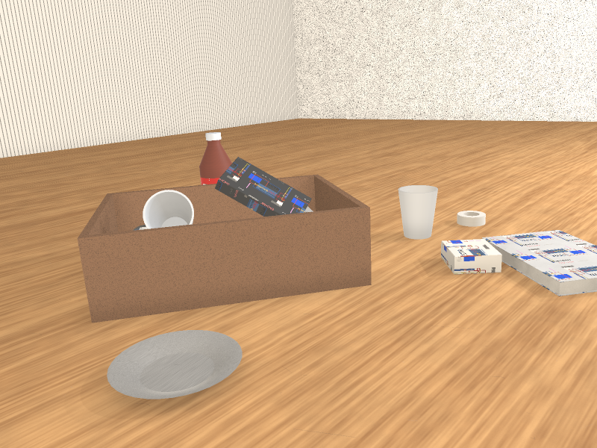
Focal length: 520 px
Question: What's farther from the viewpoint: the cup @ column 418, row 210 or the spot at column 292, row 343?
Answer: the cup @ column 418, row 210

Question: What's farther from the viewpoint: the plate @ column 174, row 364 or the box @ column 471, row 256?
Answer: the box

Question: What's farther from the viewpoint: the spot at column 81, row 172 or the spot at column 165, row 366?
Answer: the spot at column 81, row 172

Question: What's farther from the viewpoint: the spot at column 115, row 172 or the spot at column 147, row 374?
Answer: the spot at column 115, row 172

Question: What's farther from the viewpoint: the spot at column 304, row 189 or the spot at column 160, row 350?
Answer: the spot at column 304, row 189

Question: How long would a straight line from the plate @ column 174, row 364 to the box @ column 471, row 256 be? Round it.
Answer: 19 inches

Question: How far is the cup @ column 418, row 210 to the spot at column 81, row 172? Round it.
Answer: 60 inches

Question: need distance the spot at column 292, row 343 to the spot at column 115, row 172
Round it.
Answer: 62 inches

